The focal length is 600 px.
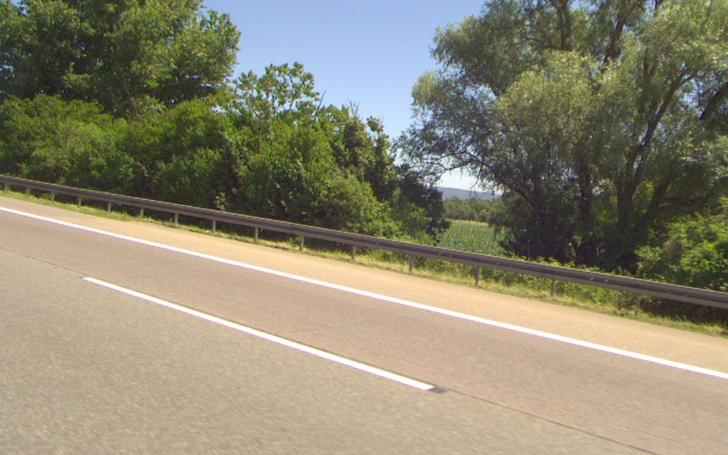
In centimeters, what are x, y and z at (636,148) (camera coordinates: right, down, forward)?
(997, -280, 2075)

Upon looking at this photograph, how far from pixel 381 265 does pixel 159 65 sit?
103ft

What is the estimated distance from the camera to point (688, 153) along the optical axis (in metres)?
17.4

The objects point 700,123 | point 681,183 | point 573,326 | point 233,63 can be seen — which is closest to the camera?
point 573,326

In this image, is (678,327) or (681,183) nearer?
(678,327)

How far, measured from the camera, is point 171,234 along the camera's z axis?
62.2 ft

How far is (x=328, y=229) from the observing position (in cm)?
2131

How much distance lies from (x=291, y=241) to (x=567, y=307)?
1098 cm

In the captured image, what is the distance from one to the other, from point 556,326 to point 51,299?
7170mm

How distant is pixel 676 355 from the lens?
324 inches

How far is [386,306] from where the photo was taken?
31.9 feet

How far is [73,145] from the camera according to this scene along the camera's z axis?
3084cm

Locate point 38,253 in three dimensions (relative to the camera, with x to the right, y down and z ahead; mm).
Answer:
(-5622, 429, 11170)

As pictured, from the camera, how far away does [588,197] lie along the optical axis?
24650 mm

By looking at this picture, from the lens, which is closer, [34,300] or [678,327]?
[34,300]

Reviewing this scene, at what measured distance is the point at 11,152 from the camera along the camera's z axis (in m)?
33.0

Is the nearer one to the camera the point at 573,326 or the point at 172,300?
the point at 172,300

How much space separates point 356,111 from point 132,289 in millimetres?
15308

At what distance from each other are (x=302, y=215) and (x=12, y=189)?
62.7 ft

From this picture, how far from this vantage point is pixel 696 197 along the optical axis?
20840mm

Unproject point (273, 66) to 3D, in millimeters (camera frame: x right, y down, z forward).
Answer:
(-3692, -6496, 25320)

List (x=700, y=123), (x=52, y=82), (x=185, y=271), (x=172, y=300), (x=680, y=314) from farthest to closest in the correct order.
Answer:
(x=52, y=82), (x=700, y=123), (x=680, y=314), (x=185, y=271), (x=172, y=300)

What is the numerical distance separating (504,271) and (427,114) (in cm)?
1657
